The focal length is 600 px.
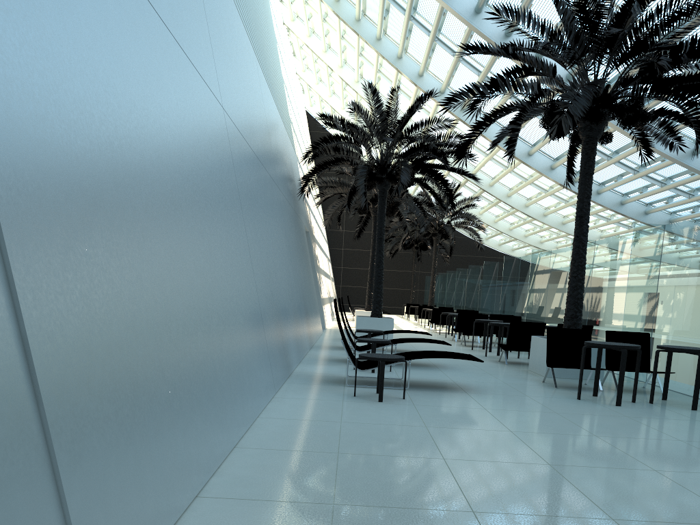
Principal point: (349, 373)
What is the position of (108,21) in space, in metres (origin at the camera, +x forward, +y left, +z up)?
(3.31, 1.34, 1.95)

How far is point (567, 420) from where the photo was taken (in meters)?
6.43

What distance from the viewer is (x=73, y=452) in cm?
216

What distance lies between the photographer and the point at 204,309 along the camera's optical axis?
14.4 feet

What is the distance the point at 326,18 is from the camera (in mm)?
24144

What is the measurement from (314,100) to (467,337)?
25.1m

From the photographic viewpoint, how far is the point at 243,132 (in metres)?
8.01

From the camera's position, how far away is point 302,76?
32.6m

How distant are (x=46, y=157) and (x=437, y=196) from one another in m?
15.6

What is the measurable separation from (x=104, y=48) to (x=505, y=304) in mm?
16488

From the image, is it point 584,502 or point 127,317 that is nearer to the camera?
point 127,317

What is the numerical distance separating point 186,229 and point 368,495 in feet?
7.43

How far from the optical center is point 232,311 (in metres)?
5.35

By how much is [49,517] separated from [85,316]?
2.79ft

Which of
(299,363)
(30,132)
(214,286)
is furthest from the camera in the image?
(299,363)

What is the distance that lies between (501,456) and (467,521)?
5.17 ft

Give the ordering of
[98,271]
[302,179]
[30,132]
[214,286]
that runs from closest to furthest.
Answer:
1. [30,132]
2. [98,271]
3. [214,286]
4. [302,179]

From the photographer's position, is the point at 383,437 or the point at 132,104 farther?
the point at 383,437

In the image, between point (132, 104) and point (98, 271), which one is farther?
point (132, 104)

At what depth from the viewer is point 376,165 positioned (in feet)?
51.6

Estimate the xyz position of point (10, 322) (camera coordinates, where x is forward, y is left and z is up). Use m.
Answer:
(1.94, 1.10, 0.16)

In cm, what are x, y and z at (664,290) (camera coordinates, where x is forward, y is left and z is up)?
(974, -514, 135)

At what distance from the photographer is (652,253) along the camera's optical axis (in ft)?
32.5
